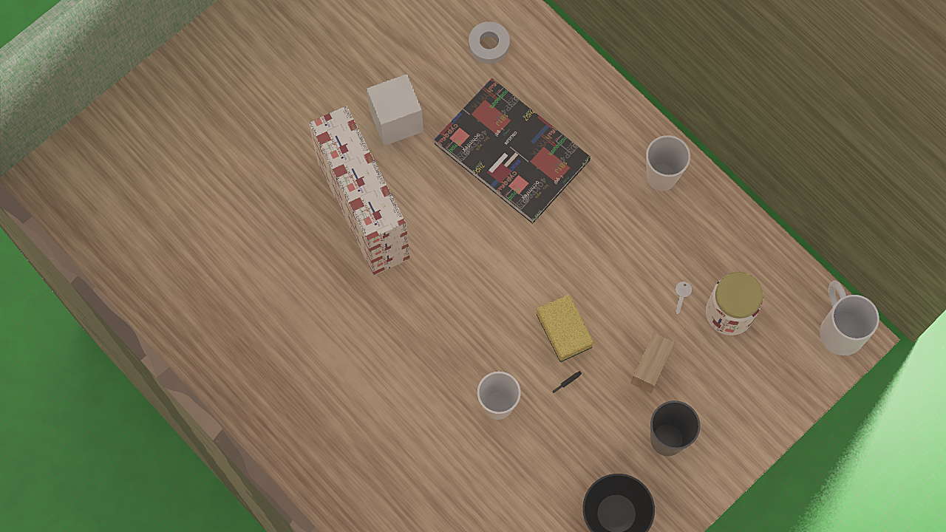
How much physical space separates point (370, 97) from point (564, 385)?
21.44 inches

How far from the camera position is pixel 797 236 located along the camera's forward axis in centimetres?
357.6

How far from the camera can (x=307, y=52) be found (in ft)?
9.203

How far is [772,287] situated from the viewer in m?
2.685

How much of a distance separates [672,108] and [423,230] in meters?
1.089

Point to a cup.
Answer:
(498, 394)

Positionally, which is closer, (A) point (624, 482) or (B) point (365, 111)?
(A) point (624, 482)

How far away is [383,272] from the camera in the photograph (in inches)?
105.95

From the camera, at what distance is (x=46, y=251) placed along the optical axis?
2.097m

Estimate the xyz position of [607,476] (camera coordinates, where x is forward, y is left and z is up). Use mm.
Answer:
(2548, -202, -316)

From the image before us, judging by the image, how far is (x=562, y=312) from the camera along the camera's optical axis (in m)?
2.639

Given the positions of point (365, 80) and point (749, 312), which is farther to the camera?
point (365, 80)

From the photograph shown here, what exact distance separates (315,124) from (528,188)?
1.199ft

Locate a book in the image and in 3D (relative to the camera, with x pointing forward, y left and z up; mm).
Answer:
(512,150), at (2734, -64, 186)

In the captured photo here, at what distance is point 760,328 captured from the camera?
2665 mm

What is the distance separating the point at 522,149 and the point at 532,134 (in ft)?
0.098

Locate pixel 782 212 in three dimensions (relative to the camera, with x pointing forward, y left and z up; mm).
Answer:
(3563, -648, 112)

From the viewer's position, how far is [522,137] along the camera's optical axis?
8.991 ft
